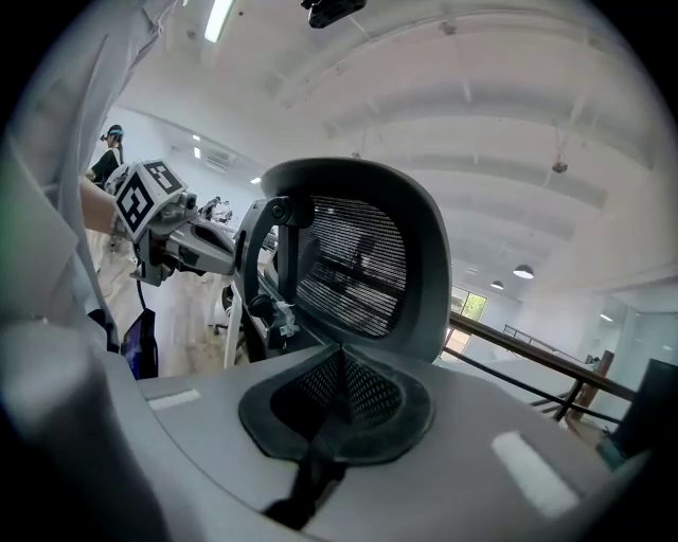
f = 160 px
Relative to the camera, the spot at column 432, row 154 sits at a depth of 240.2 centimeters.
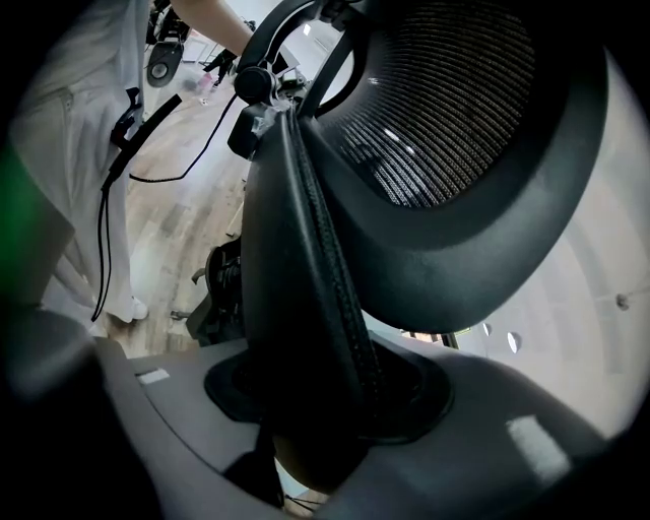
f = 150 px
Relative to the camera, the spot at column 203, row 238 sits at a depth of 88.9 centimeters.
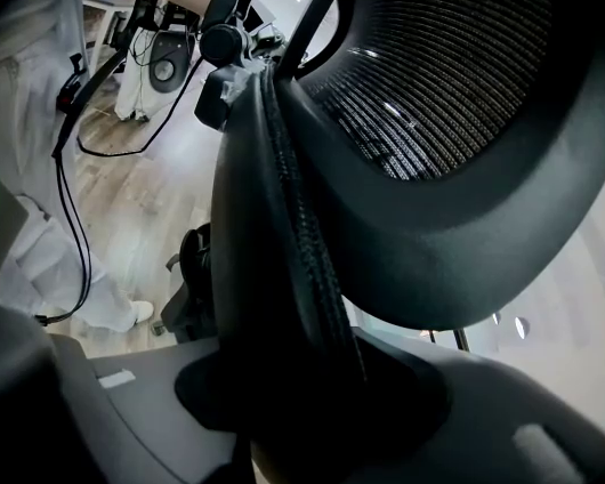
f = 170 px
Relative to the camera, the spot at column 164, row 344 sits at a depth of 63.1 centimeters.
